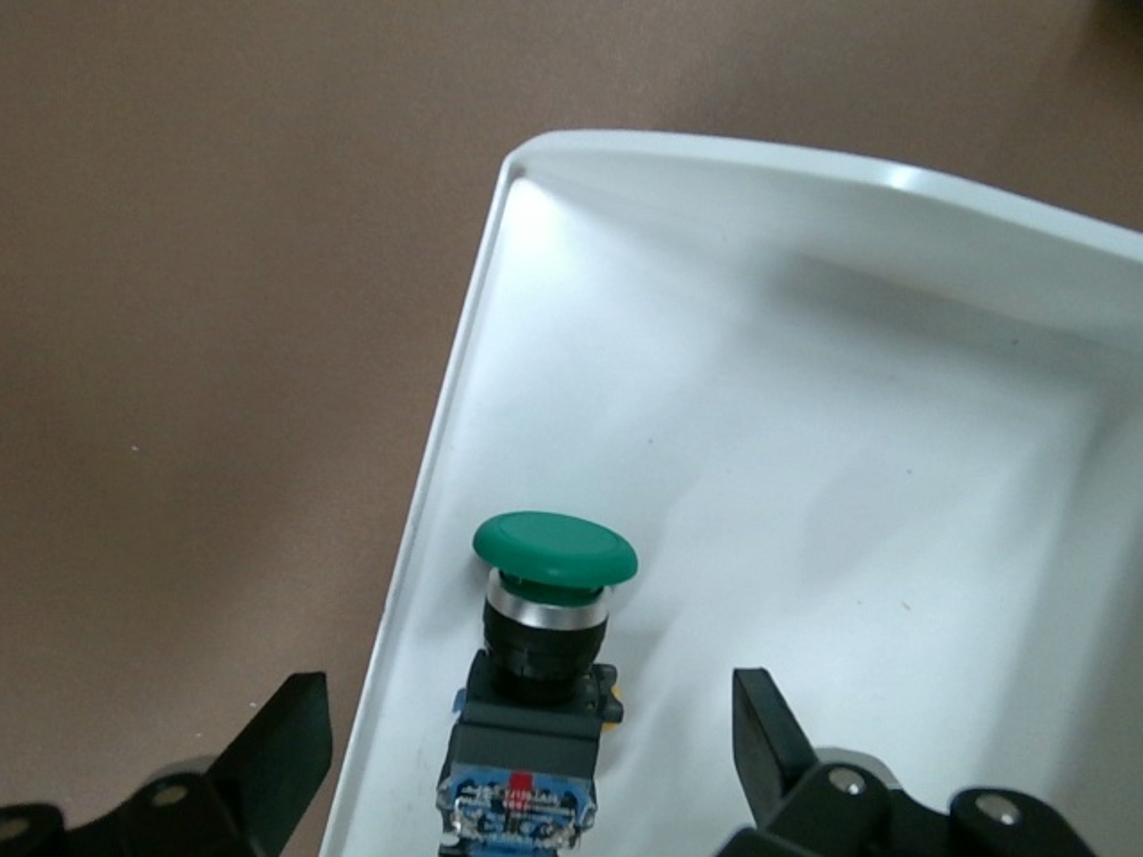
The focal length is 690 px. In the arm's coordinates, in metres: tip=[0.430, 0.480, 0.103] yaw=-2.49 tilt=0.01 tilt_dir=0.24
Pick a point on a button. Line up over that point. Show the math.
Button: pixel (545, 607)
Spot straight below the gripper: (530, 682)
Offset right in the picture ~ 0.005 m
Offset up in the picture ~ 0.023 m
Picture right, in the arm's axes = (cos(yaw), sin(yaw)) = (cos(-2.49), sin(-2.49)) = (-0.795, -0.606)
Picture up, in the arm's axes = (-sin(yaw), cos(yaw)) = (0.606, -0.795)
Move = offset right * picture right + offset up * picture up = 0.005 * (-0.795, -0.606) + 0.023 * (0.606, -0.795) = (0.010, -0.021) m
Goal = tip + move = (0.430, 0.480) + (0.010, -0.021) = (0.440, 0.459) m
Distance to move = sqrt(0.010**2 + (-0.021)**2) = 0.023 m
Lined up already (within 0.02 m)? 0.023 >= 0.02, so no
